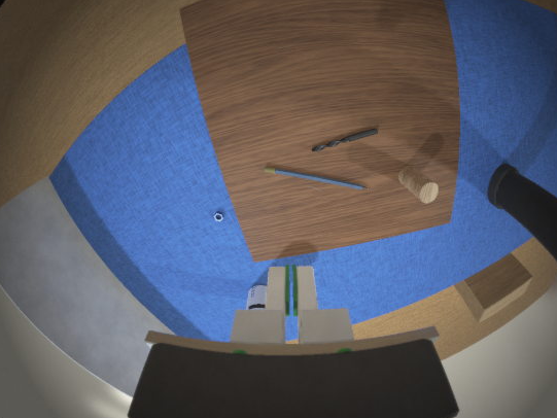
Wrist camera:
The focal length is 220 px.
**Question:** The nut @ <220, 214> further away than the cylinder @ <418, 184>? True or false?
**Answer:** True

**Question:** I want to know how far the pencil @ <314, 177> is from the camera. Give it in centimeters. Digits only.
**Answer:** 28.7

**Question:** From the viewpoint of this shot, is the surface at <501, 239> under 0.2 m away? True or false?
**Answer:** False

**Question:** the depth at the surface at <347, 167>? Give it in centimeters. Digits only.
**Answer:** 28.5

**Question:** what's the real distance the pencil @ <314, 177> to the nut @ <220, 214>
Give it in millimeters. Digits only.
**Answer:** 143

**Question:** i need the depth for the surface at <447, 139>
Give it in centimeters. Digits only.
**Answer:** 25.4

